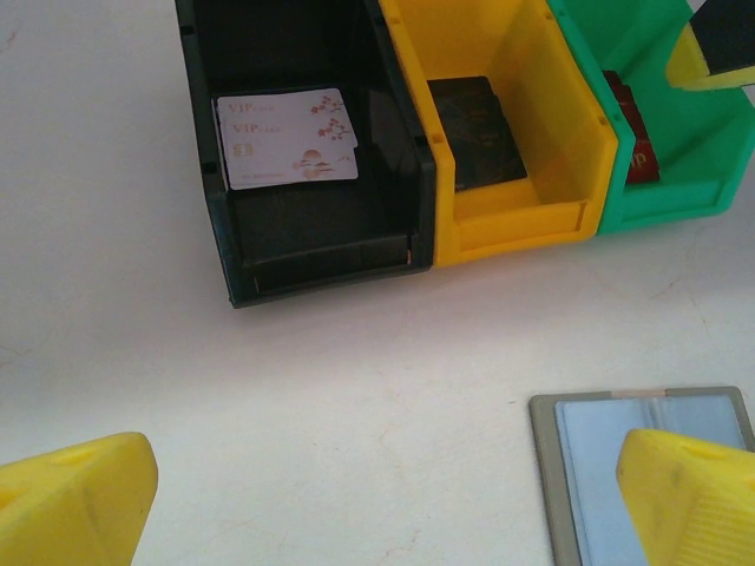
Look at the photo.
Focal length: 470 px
Q: does the gripper need to shift left to line up with the white card at (295,136)
(Y/N)
A: Y.
Q: does the gripper need to shift left to line up with the black bin at (289,238)
(Y/N)
A: Y.
Q: does the gripper need to shift left to line up with the yellow bin at (507,41)
(Y/N)
A: N.
Q: wrist cam: the yellow bin at (507,41) above or below the jaws' center line, how far
A: Up by 85mm.
Q: How far forward is the yellow bin at (507,41), measured from the fingertips along where the gripper points?
A: 317mm.
